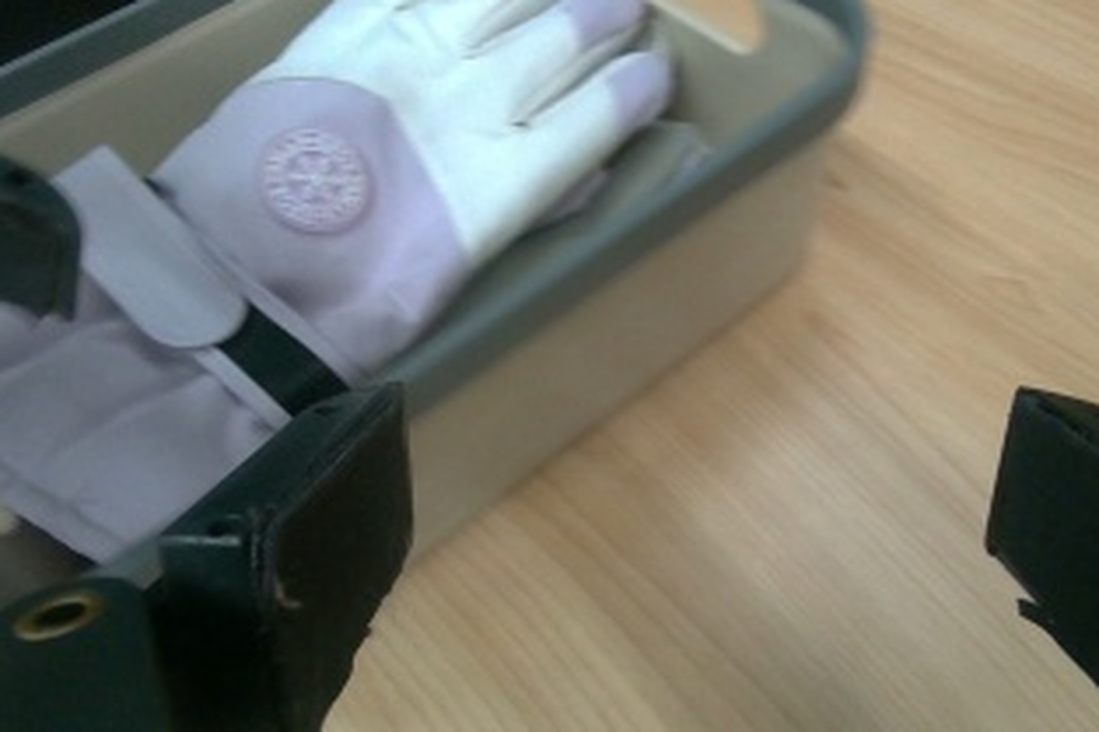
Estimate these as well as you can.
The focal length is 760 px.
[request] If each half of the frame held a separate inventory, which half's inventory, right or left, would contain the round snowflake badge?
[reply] left
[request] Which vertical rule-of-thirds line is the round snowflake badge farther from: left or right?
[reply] right
